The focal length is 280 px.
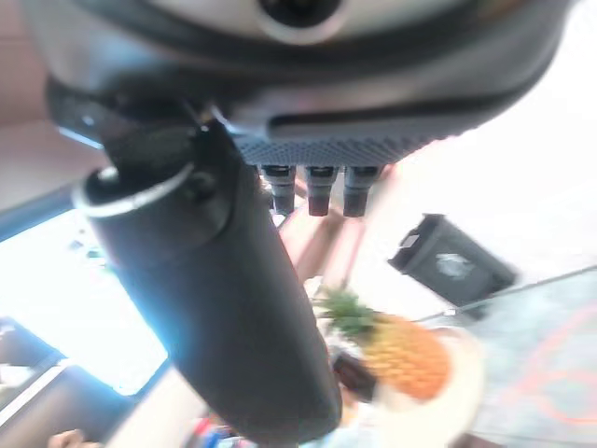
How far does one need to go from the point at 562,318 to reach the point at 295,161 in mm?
414

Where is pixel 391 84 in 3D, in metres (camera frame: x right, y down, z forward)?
(0.017, -0.026, 0.050)

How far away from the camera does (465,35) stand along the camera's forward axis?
44mm

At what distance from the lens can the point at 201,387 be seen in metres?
0.072

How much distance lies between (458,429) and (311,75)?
0.411m

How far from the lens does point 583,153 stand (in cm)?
87.3

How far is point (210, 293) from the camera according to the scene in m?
0.060

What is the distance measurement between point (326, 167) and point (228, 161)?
6.7cm

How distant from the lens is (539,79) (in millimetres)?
52

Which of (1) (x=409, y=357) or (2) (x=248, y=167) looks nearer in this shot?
(2) (x=248, y=167)

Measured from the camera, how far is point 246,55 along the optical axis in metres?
0.045

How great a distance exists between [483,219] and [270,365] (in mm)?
1294

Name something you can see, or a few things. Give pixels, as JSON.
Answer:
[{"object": "dark box", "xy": [452, 261]}, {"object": "plate", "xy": [431, 418]}]

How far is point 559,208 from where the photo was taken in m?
0.838

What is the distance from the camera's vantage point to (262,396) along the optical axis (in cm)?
7.5

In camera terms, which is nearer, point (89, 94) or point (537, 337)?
point (89, 94)

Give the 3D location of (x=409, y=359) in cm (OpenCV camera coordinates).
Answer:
(14.5, 16.7, 35.7)
